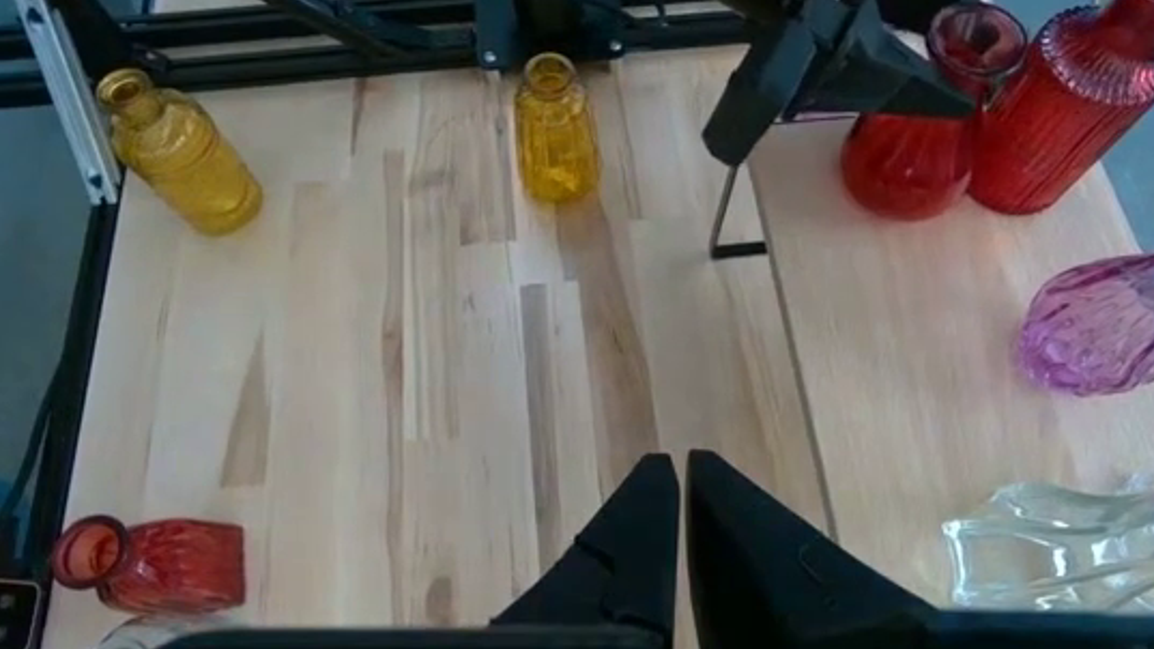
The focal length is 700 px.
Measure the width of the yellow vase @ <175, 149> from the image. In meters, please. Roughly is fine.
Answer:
0.06
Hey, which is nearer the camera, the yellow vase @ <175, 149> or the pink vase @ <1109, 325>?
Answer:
pink vase
